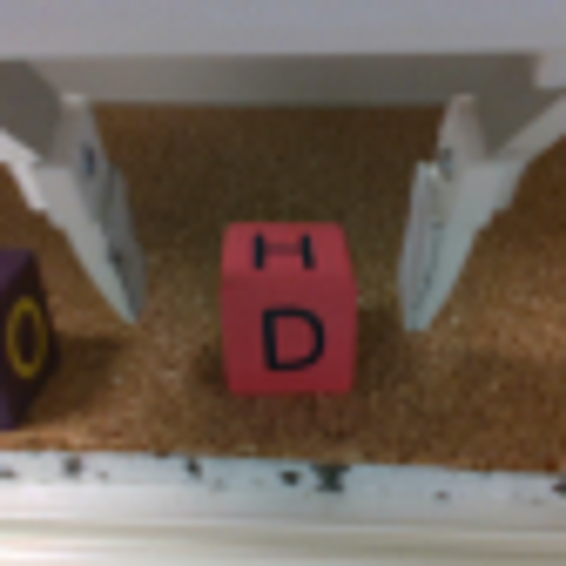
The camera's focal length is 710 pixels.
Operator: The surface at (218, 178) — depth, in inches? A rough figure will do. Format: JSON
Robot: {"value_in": 13}
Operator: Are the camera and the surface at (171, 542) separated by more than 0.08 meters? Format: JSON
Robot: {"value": true}
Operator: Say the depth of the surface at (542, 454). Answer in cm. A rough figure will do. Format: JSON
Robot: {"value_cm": 17}
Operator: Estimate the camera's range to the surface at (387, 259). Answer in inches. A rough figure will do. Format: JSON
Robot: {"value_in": 10}
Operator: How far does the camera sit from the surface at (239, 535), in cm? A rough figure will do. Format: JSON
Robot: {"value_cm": 16}
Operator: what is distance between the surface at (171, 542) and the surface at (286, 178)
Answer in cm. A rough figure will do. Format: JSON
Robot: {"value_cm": 20}
